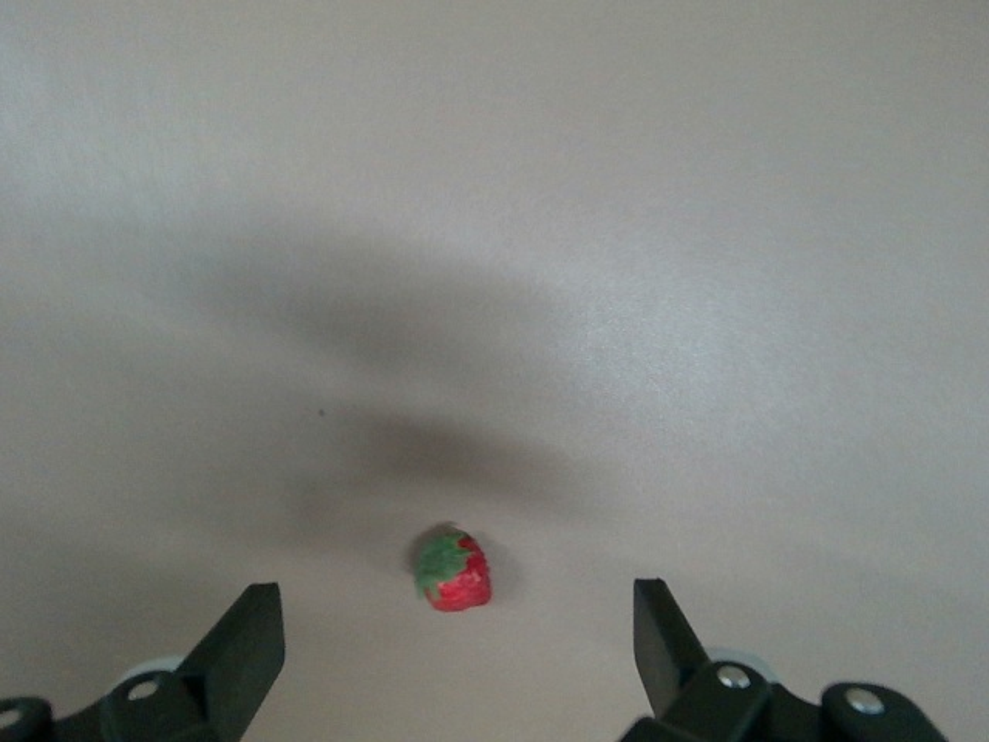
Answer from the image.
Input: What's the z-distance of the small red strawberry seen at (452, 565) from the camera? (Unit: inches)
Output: Around 9.8 in.
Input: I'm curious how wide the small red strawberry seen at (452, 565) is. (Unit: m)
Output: About 0.030 m across.
